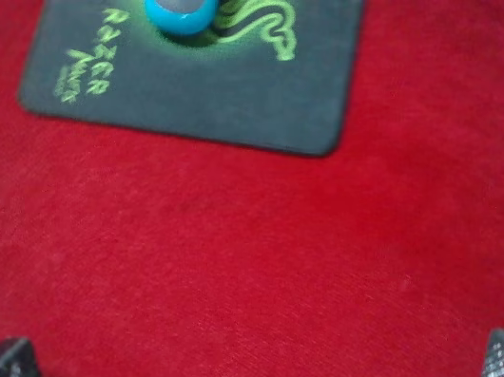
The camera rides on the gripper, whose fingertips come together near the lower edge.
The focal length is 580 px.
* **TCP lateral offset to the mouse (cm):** 3.2 left
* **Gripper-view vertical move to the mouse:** up
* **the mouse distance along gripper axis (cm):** 35.2
